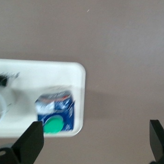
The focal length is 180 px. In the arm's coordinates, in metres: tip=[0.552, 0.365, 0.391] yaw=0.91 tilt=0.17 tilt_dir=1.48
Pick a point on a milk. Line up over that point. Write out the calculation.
Milk: pixel (55, 112)
Where the gripper would land: (85, 74)
Offset right in the image ~ -0.062 m
Offset up in the image ~ -0.047 m
Image right, in the arm's axes = (cos(yaw), sin(yaw)) = (cos(0.91), sin(0.91)) = (0.614, 0.790)
Image up, in the arm's axes = (-sin(yaw), cos(yaw)) = (-0.790, 0.614)
Move = offset right * image right + offset up * image up = -0.062 * (0.614, 0.790) + (-0.047) * (-0.790, 0.614) = (-0.001, -0.078) m
New position = tip + move = (0.552, 0.365) + (-0.001, -0.078) = (0.551, 0.287) m
Distance to move = sqrt((-0.001)**2 + (-0.078)**2) = 0.078 m
Lined up to begin with (within 0.02 m)? 0.078 >= 0.02, so no
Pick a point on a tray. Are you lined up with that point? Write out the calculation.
Tray: pixel (27, 68)
Where the gripper would land: (85, 74)
Offset right in the image ~ -0.166 m
Offset up in the image ~ 0.022 m
Image right, in the arm's axes = (cos(yaw), sin(yaw)) = (cos(0.91), sin(0.91)) = (0.614, 0.790)
Image up, in the arm's axes = (-sin(yaw), cos(yaw)) = (-0.790, 0.614)
Move = offset right * image right + offset up * image up = -0.166 * (0.614, 0.790) + 0.022 * (-0.790, 0.614) = (-0.119, -0.118) m
New position = tip + move = (0.552, 0.365) + (-0.119, -0.118) = (0.433, 0.247) m
Distance to move = sqrt((-0.119)**2 + (-0.118)**2) = 0.168 m
Lined up (within 0.02 m)? 0.168 >= 0.02, so no
